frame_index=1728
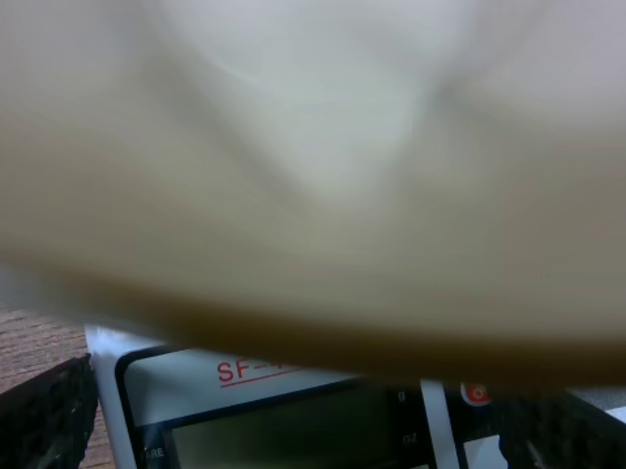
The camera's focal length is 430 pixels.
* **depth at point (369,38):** 9.0 cm
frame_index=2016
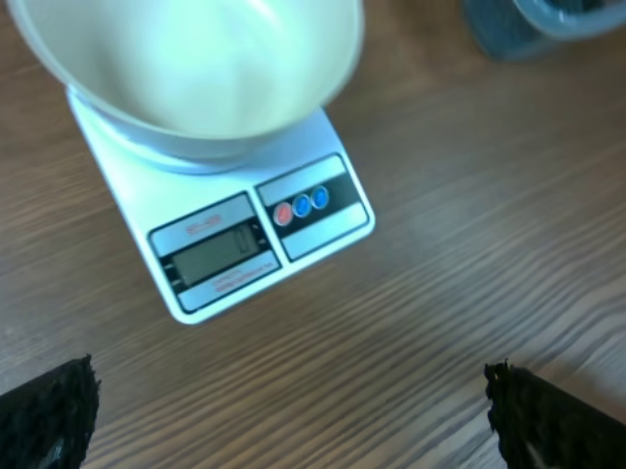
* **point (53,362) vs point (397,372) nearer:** point (53,362)
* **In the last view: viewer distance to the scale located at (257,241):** 27.0 cm
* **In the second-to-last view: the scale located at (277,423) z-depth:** 9.7 cm
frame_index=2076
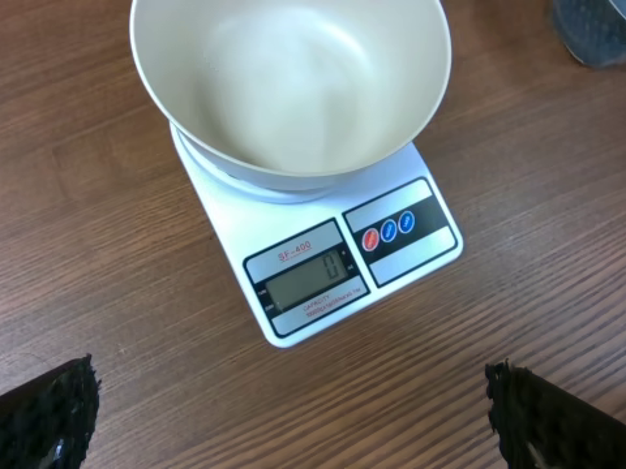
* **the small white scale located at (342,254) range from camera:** 27.8 cm
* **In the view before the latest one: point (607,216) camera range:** 39.4 cm
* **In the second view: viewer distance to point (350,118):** 33.4 cm
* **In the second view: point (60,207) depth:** 25.7 cm
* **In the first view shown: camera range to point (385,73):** 9.0 cm
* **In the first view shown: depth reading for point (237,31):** 8.9 cm
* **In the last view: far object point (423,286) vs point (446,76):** point (423,286)
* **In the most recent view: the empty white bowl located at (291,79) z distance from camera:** 28.5 cm
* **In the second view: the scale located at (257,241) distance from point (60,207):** 12.3 cm
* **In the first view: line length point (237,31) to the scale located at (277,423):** 8.7 cm
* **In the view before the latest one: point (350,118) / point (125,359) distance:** 23.4 cm
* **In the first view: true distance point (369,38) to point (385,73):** 0.8 cm
